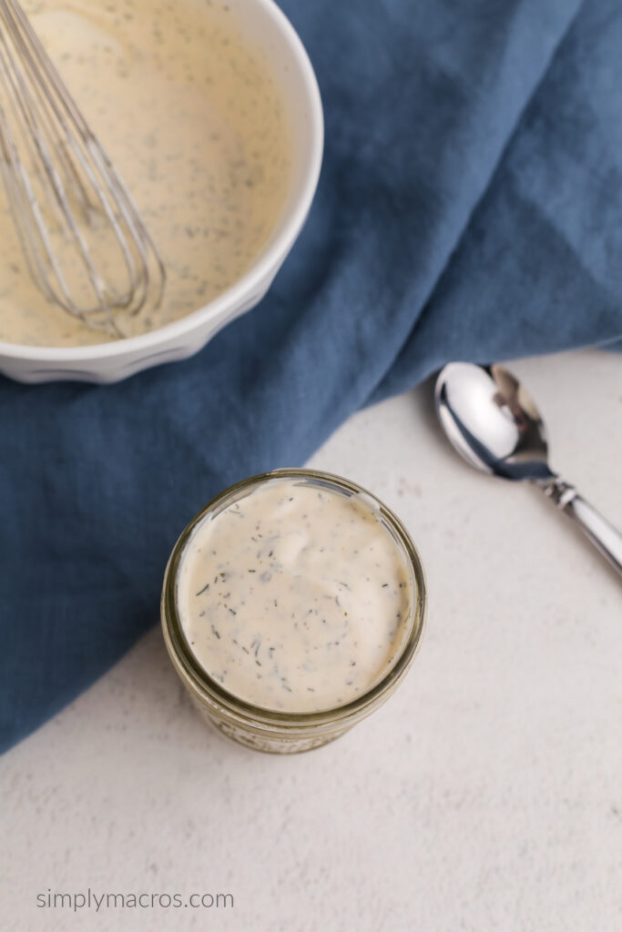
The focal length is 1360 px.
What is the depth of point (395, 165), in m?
0.46
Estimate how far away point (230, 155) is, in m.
0.45
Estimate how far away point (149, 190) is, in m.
0.44
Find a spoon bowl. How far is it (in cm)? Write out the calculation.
Position in the image: (493, 421)
Endpoints: (444, 366), (544, 479)
Apparent size = sqrt((544 - 444)**2 + (479 - 366)**2) = 151 px
True size ~ 5.0 cm
Depth = focal length * true size / apparent size = 1360 * 5.0 / 151 = 45.0 cm
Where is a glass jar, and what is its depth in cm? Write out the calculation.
Position in the image: (270, 721)
Endpoints: (248, 745), (346, 480)
Apparent size = sqrt((346 - 248)**2 + (745 - 480)**2) = 283 px
True size ~ 7.4 cm
Depth = focal length * true size / apparent size = 1360 * 7.4 / 283 = 35.6 cm
